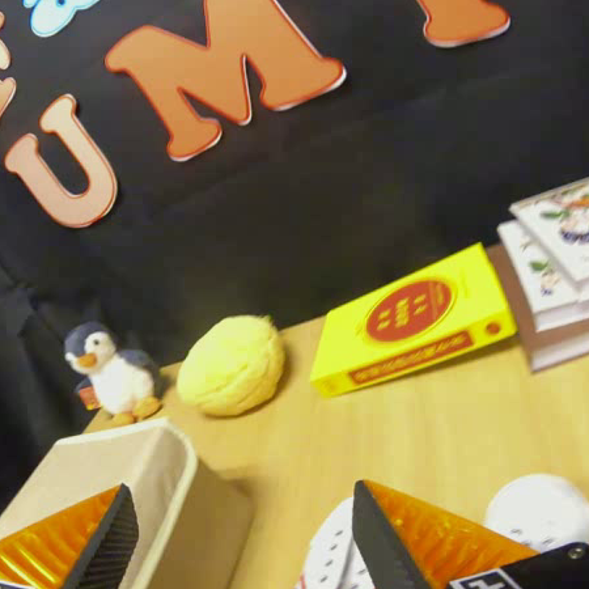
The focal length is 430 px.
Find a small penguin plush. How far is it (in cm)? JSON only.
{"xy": [118, 372], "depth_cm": 74.2}
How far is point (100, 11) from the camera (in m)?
0.60
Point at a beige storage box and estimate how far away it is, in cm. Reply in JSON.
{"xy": [189, 505], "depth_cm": 31.6}
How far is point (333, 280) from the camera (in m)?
0.81
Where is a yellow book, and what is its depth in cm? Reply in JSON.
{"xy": [439, 313], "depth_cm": 51.1}
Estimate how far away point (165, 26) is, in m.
0.60
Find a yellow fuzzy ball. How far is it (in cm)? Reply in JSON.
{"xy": [234, 361], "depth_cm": 59.9}
